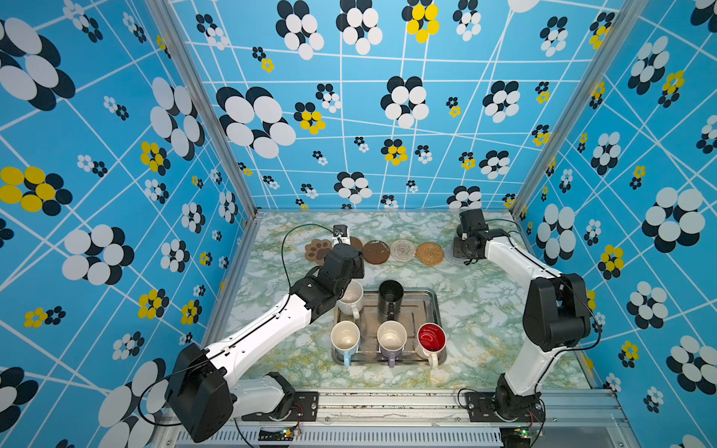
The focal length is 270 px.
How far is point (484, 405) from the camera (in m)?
0.746
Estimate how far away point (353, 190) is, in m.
1.193
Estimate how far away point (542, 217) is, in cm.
108.2
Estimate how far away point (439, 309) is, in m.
0.926
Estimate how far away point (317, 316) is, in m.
0.573
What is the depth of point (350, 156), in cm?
106.5
